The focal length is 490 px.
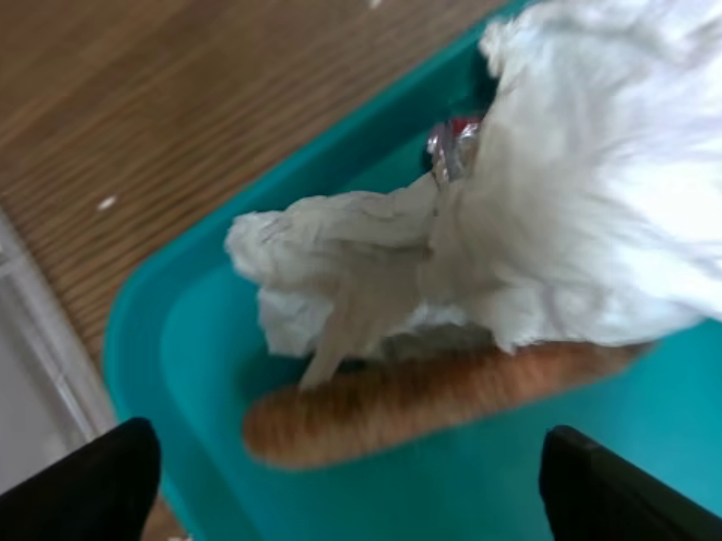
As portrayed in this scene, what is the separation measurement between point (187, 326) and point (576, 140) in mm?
141

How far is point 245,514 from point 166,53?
172 mm

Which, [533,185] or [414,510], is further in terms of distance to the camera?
[414,510]

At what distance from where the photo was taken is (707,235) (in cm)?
10.0

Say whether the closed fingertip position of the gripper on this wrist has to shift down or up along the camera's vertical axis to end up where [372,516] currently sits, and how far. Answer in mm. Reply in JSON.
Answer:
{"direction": "down", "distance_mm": 56}

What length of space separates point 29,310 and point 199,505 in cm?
10.2

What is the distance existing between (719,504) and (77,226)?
0.240 meters

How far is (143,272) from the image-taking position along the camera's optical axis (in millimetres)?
159

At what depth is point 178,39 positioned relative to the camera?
0.541 ft

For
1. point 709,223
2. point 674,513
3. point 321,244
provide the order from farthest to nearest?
point 321,244 > point 709,223 > point 674,513

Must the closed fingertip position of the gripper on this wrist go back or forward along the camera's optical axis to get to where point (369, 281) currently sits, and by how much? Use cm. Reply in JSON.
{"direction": "forward", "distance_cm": 3.8}

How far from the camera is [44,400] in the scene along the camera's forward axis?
0.630 ft

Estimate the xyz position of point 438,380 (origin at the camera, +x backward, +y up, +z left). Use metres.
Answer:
(-0.143, -0.032, -0.022)

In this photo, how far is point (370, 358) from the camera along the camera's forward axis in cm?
15.5

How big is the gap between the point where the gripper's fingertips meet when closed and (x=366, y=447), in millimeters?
55

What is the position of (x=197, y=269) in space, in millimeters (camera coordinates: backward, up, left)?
(-166, 0, 56)

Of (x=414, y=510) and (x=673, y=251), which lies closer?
(x=673, y=251)

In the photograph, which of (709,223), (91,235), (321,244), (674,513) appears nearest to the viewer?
(674,513)

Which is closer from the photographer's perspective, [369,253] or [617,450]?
[369,253]

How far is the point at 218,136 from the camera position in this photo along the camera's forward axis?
0.167 metres

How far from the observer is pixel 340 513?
0.179 m

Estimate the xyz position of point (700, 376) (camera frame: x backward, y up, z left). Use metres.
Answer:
(-0.147, -0.032, -0.102)

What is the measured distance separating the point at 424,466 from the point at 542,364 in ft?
0.196

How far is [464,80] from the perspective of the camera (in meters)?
0.139

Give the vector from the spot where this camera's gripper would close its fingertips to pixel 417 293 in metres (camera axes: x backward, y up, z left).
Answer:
(-0.035, 0.028, -0.018)

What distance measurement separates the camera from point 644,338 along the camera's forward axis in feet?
0.385

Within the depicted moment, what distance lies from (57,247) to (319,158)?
0.118 m
